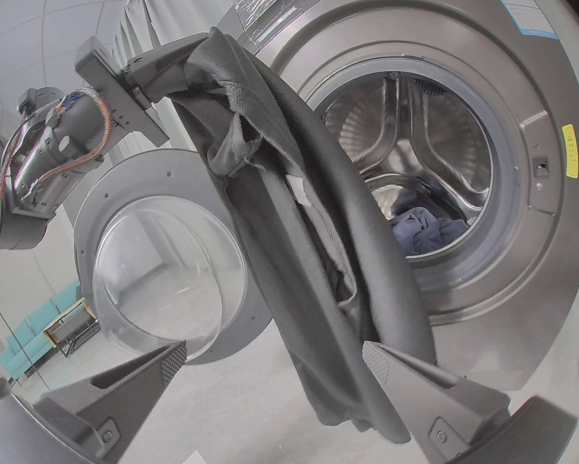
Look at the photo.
The range offset of point (285, 418) beyond point (136, 294) is 8 centimetres.
Measured from the camera, point (348, 124) is 48 centimetres away.
Given point (191, 395) and point (120, 195), the farther one from the lens is point (191, 395).
The photo places point (233, 377) at a depth of 55 centimetres.
Looking through the camera, point (337, 115) is about 49 centimetres away.
